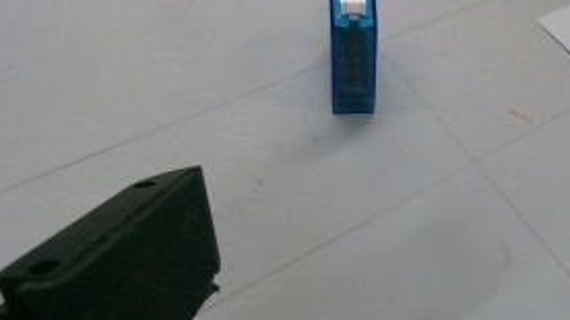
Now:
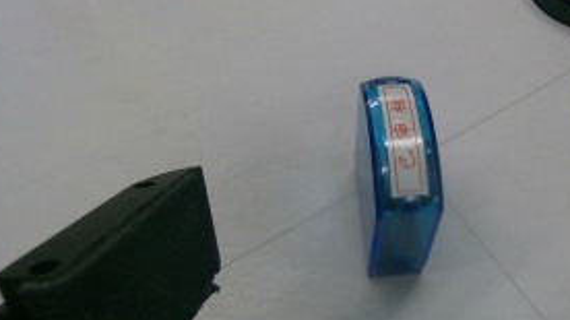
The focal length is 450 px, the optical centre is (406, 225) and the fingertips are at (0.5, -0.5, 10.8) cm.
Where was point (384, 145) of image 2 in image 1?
[339, 1]
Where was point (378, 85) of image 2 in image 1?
out of view
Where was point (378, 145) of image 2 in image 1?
out of view
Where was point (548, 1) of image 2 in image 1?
out of view
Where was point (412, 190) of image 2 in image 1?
[354, 13]
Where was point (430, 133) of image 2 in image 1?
out of view
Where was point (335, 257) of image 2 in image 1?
[310, 100]
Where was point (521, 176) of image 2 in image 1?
[456, 58]
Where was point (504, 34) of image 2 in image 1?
out of view
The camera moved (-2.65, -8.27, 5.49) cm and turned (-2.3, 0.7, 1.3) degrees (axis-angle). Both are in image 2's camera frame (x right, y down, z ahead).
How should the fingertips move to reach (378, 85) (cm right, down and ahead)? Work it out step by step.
Same point in image 1: out of view, so can't triangulate
Estimated depth: about 13.6 cm
Right of the camera = (x - centre x) * depth / focal length = (378 - 406) * 13.6 / 450 = -0.8 cm
Down from the camera = (y - centre y) * depth / focal length = (85 - 225) * 13.6 / 450 = -4.2 cm
From the fingertips = (right, down, depth) - fingertips = (-0.8, -4.2, 13.6) - (0.5, -0.5, 10.8) = (-1.3, -3.7, 2.8) cm
Is that point where the fingertips would close? no
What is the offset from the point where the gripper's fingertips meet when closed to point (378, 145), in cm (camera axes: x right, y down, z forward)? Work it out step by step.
Same point in image 1: out of view, so can't triangulate
Estimated depth: about 12.6 cm
Right of the camera = (x - centre x) * depth / focal length = (378 - 406) * 12.6 / 450 = -0.8 cm
Down from the camera = (y - centre y) * depth / focal length = (145 - 225) * 12.6 / 450 = -2.2 cm
From the fingertips = (right, down, depth) - fingertips = (-0.8, -2.2, 12.6) - (0.5, -0.5, 10.8) = (-1.3, -1.7, 1.8) cm
Is that point where the fingertips would close? no
